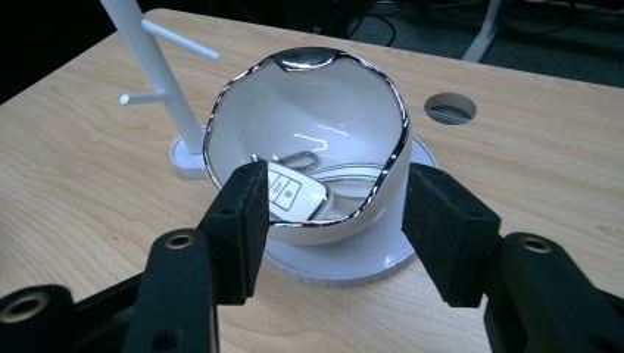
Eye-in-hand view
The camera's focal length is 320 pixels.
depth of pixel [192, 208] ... 28.9 cm
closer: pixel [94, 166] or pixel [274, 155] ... pixel [274, 155]
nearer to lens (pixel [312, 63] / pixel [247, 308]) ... pixel [312, 63]
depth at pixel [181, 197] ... 29.8 cm
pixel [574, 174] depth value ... 26.0 cm
